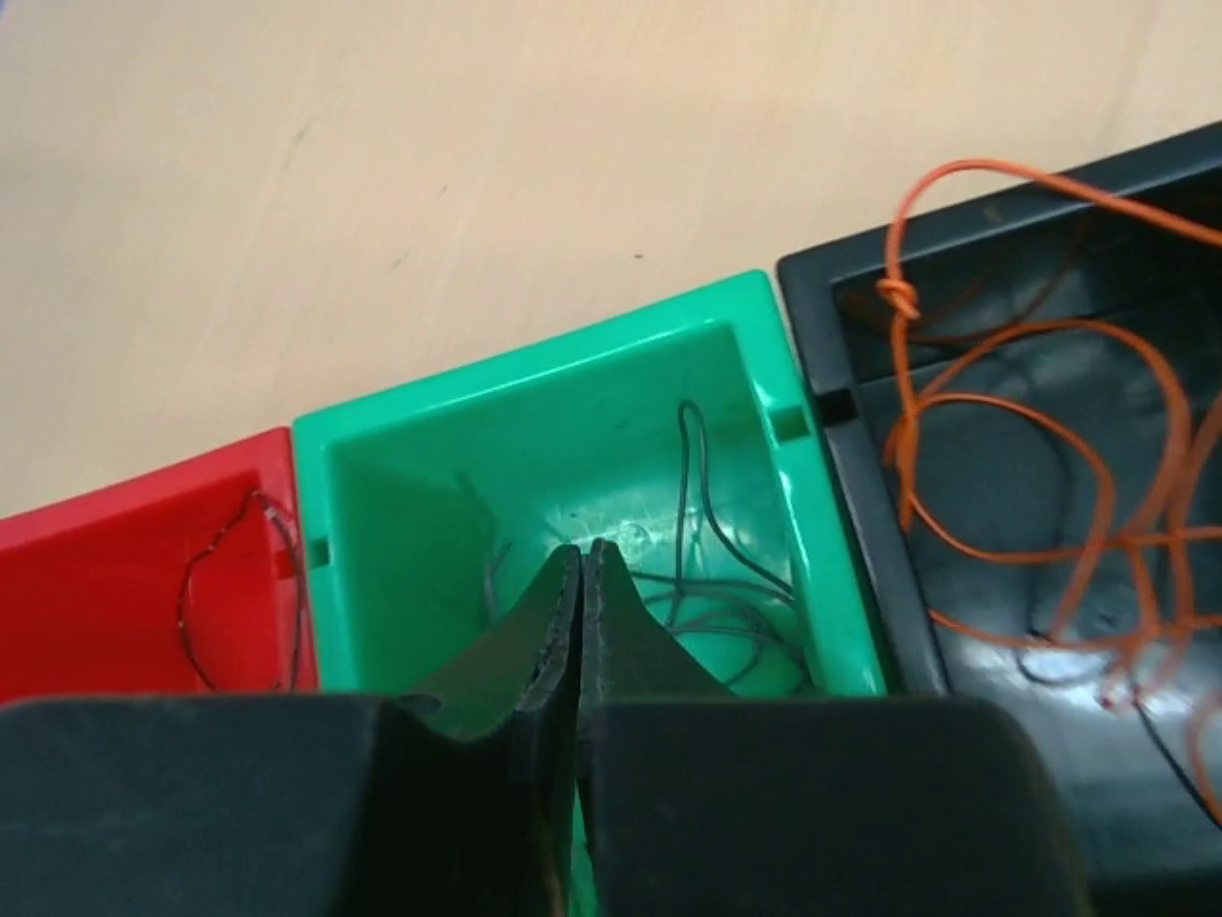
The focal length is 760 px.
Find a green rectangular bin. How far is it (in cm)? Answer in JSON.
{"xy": [520, 453], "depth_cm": 20.8}
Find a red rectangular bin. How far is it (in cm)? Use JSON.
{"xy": [134, 577], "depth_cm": 23.7}
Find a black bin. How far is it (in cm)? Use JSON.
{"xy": [1007, 486], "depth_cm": 20.2}
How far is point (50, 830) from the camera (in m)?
0.031
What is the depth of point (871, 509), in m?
0.142
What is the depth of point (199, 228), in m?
0.312
